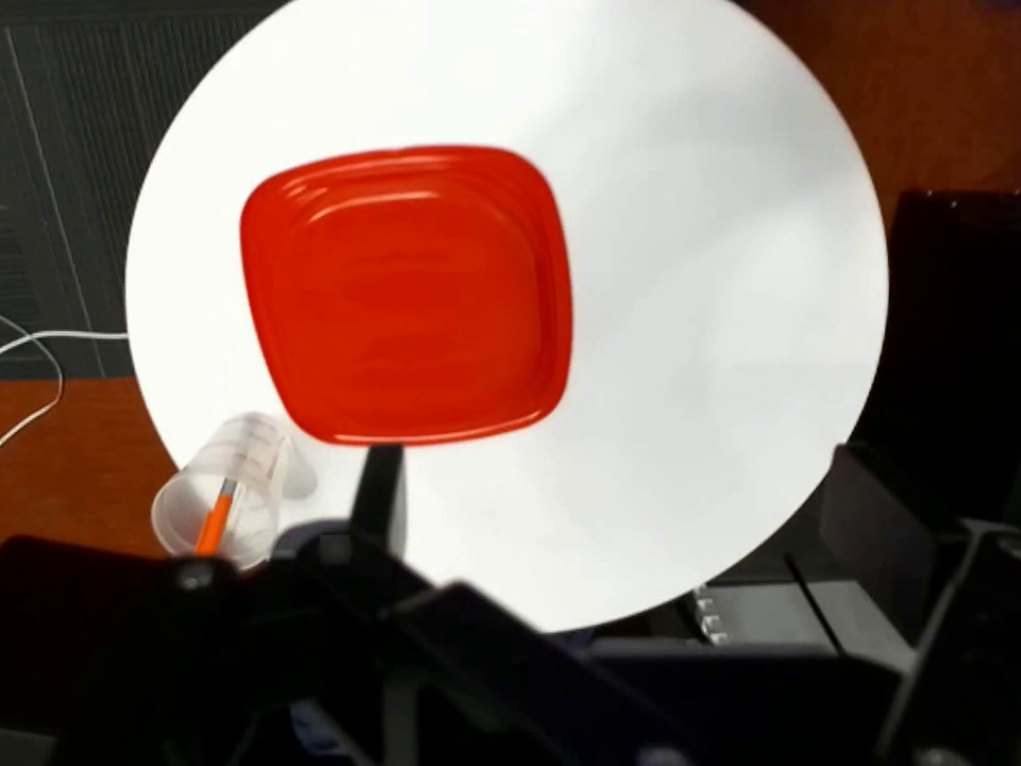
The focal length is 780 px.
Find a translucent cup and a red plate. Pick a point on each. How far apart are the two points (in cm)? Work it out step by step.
Translucent cup: at (250, 455), depth ≈ 59.7 cm
Red plate: at (405, 264), depth ≈ 60.1 cm
Difference in the image plane ≈ 18.9 cm
Depth difference = 60.1 − 59.7 = 0.4 cm
Total distance = √(difference in the image plane² + depth difference²) = √(18.9² + 0.4²) = 18.9 cm
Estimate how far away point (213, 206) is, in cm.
60.2
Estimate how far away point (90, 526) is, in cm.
154.1
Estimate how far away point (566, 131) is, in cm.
58.2
